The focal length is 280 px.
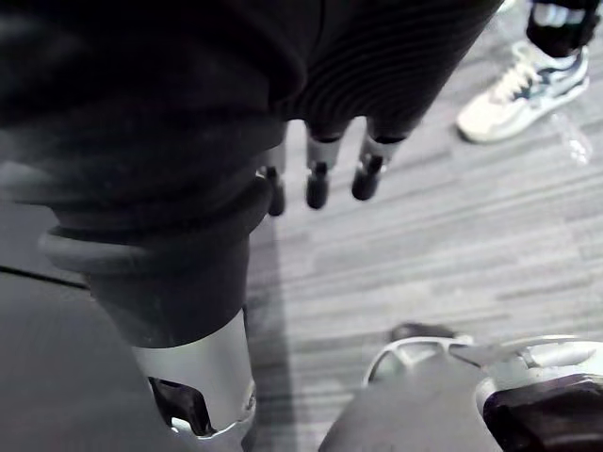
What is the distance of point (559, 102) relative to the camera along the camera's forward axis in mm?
519

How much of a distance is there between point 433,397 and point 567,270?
1.470 feet

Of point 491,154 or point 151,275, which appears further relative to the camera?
point 491,154

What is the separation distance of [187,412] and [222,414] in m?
0.010

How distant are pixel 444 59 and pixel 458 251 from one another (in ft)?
1.748

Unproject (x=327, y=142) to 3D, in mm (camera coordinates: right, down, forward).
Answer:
(13, -38, 116)

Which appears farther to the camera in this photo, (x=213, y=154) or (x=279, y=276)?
(x=279, y=276)

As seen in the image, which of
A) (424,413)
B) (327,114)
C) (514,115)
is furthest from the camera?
(514,115)

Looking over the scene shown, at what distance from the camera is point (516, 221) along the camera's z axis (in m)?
0.506

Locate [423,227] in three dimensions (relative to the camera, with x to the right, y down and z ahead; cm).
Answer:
(25.1, -1.7, 55.9)

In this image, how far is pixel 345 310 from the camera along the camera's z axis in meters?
0.571

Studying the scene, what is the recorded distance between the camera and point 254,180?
0.064 metres

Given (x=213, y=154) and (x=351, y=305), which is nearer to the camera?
(x=213, y=154)

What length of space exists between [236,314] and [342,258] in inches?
21.41

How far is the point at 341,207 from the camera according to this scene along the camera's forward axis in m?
0.636

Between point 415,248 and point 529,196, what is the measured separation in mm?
212

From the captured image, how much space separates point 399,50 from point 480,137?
0.602 metres

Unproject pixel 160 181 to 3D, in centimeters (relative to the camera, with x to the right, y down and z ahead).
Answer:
(-2.2, -0.9, 4.7)

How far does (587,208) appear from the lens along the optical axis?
1.549 ft

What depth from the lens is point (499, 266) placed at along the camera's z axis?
497mm

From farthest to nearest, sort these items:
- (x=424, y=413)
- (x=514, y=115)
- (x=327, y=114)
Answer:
(x=514, y=115)
(x=424, y=413)
(x=327, y=114)

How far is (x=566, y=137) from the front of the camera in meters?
0.512

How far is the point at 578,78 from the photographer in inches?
19.49
